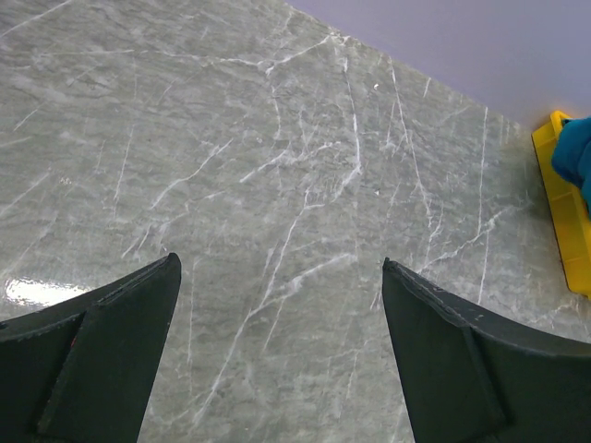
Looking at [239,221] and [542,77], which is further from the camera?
[542,77]

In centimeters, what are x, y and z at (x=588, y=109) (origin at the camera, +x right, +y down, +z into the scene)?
(58.7, -22.8, 71.3)

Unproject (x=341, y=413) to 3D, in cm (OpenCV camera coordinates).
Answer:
(4.8, 19.5, 36.8)

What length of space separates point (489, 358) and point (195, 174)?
1.193 feet

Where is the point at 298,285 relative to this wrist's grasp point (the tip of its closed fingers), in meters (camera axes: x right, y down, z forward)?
(0.011, 0.050, 0.250)

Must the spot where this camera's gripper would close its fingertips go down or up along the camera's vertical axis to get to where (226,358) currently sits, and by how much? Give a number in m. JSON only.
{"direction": "down", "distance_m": 0.109}

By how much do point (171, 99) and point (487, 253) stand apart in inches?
19.74

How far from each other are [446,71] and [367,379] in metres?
0.56

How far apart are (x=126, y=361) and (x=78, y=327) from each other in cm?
2.7

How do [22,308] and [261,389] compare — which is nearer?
[22,308]

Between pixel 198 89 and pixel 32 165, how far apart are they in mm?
195

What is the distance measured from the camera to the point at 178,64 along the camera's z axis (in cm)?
43.4

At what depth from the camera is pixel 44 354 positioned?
0.07m

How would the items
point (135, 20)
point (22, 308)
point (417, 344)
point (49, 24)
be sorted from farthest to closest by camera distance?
point (135, 20) → point (49, 24) → point (22, 308) → point (417, 344)

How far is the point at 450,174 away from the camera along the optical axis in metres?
0.59

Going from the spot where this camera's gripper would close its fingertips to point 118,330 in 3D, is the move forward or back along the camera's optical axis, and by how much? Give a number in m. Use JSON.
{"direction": "back", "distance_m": 0.051}

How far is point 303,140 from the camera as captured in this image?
1.562ft

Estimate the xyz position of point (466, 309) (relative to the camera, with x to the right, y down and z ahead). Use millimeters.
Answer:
(45, 22, 93)

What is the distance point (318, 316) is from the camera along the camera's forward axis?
0.40 metres

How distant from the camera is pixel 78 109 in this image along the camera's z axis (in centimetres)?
36.2

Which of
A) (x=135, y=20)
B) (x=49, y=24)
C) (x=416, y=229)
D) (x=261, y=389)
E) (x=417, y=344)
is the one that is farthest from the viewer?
(x=416, y=229)

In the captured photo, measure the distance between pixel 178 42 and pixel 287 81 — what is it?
14.8 cm

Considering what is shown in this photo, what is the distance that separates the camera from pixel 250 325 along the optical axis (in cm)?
36.1

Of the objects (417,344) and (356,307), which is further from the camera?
(356,307)

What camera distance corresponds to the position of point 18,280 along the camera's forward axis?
29.1 centimetres

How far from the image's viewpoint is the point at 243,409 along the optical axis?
33.0 centimetres

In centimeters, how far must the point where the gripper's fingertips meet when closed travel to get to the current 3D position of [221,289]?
22.6
